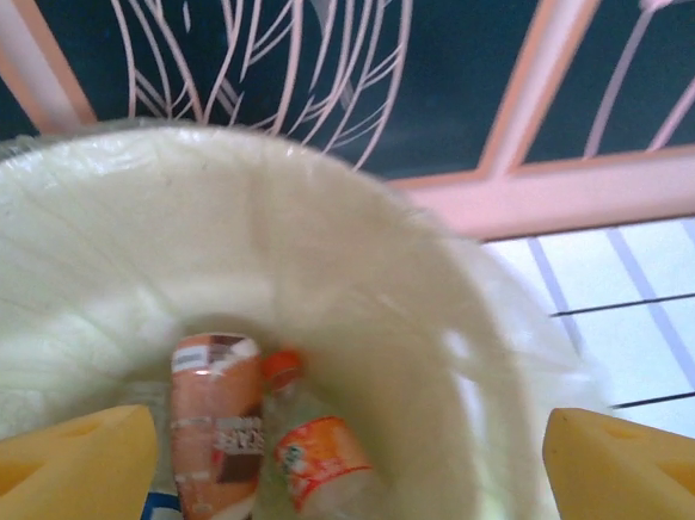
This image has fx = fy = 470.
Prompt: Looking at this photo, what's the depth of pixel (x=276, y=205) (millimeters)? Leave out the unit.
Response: 229

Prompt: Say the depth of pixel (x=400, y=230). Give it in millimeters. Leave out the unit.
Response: 193

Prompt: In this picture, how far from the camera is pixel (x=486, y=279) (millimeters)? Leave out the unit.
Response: 168

